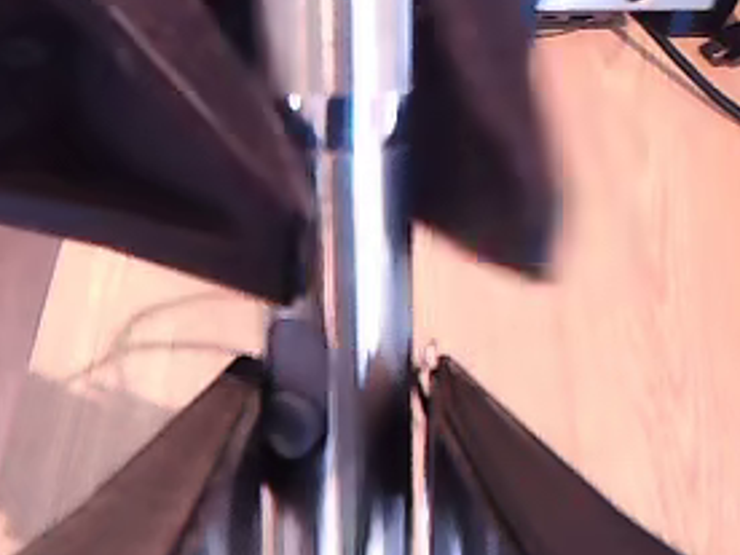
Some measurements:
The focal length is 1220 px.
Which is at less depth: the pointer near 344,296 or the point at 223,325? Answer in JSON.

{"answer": "pointer near 344,296"}

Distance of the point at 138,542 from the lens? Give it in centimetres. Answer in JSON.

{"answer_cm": 9.3}

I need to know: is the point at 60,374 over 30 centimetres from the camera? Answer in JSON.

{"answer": true}

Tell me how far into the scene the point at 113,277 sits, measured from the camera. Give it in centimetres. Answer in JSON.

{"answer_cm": 54.4}

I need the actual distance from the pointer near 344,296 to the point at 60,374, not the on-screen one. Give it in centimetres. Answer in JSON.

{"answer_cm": 41.3}

